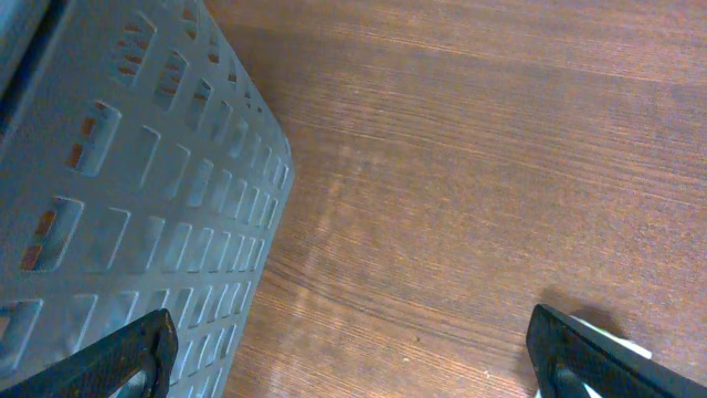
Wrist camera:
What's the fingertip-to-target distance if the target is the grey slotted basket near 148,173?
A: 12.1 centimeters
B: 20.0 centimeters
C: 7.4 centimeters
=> A
